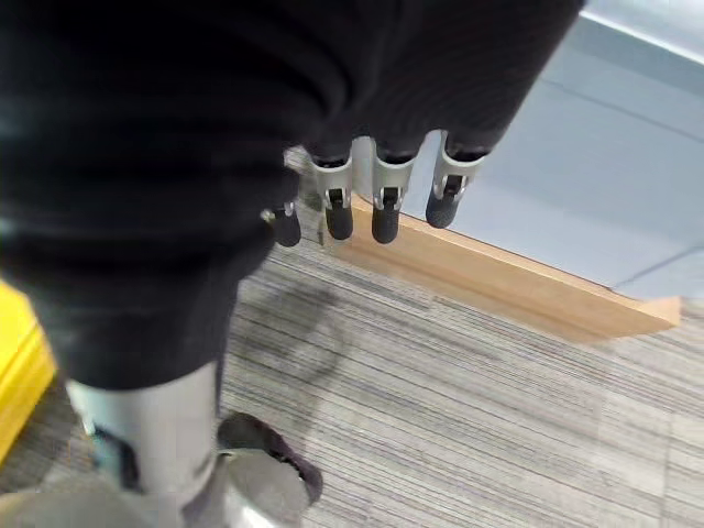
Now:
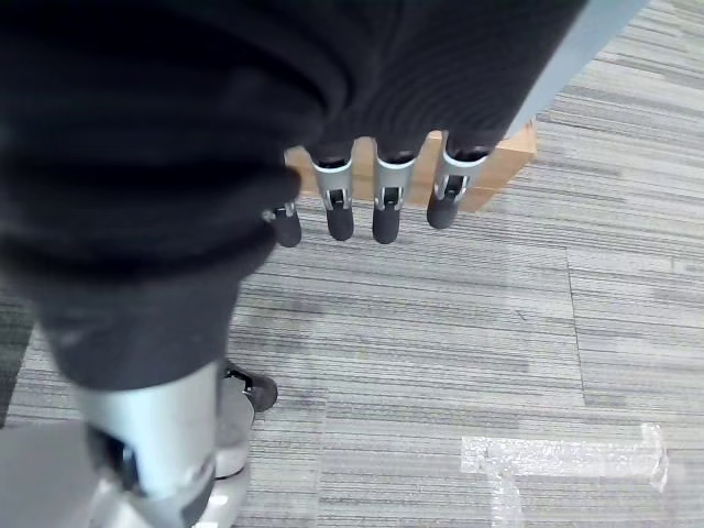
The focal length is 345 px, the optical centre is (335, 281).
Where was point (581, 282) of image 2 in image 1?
[681, 456]
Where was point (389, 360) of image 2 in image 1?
[446, 489]
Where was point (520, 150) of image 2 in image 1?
[660, 315]
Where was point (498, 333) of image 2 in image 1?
[574, 493]
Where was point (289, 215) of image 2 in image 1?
on the gripper
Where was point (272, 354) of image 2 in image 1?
[326, 445]
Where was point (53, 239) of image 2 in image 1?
on the gripper
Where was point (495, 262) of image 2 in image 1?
[588, 407]
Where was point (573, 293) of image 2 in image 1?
[669, 467]
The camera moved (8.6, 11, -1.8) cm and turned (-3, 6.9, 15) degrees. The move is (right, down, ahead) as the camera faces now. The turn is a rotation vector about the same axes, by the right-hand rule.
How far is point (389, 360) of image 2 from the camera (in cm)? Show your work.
In image 1: (446, 489)
Lens distortion: small
With the camera's turn undone = (446, 489) rotated by (3, -6.9, -15) degrees = (444, 430)
Disparity in y = 430 - 360 = 70 px
Pixels from centre = 430 - 281 = 149 px
Depth = (focal length * move down - pixels from centre * move ahead) / disparity = (345 * 11 - 149 * (-1.8)) / 70 = (3795 - (-268.2)) / 70 = 4063.2 / 70 = 58.0 cm
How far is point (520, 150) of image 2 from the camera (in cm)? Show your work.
In image 1: (660, 315)
Lens distortion: small
With the camera's turn undone = (660, 315) rotated by (3, -6.9, -15) degrees = (586, 223)
Disparity in y = 223 - 150 = 73 px
Pixels from centre = 223 - 281 = -58 px
Depth = (focal length * move down - pixels from centre * move ahead) / disparity = (345 * 11 - (-58) * (-1.8)) / 73 = (3795 - 104.4) / 73 = 3690.6 / 73 = 50.6 cm
